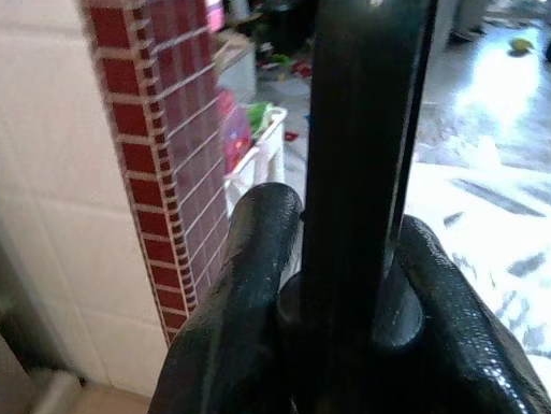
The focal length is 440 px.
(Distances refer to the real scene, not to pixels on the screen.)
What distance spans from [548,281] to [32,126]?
4.047ft

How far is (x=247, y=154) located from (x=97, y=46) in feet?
1.62

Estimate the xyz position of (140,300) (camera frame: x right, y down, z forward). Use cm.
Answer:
(-22.0, 15.3, 71.6)

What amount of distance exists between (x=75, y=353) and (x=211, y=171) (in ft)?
1.74

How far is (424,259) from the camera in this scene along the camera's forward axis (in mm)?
73

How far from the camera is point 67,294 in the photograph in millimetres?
789

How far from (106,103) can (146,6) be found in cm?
12.1

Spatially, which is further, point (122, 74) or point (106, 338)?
point (106, 338)

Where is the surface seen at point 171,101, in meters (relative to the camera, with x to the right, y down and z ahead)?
(-0.124, -0.125, 0.529)

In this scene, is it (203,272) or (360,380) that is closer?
(360,380)

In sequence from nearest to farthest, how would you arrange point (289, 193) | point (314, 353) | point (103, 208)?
point (314, 353)
point (289, 193)
point (103, 208)

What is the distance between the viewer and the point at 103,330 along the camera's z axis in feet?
2.69

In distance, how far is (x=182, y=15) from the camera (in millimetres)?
524

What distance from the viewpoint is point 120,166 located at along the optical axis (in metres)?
0.56

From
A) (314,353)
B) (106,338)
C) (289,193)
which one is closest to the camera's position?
(314,353)

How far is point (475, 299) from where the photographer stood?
6.4cm

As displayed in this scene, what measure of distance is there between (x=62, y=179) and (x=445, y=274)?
0.64 metres

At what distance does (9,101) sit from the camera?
22.36 inches

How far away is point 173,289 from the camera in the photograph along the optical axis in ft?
2.17

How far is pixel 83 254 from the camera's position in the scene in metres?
0.70

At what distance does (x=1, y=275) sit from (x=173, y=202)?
475 mm

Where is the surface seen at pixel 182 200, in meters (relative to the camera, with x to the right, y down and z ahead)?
(-0.124, -0.008, 0.586)

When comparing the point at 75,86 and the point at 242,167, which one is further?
the point at 242,167
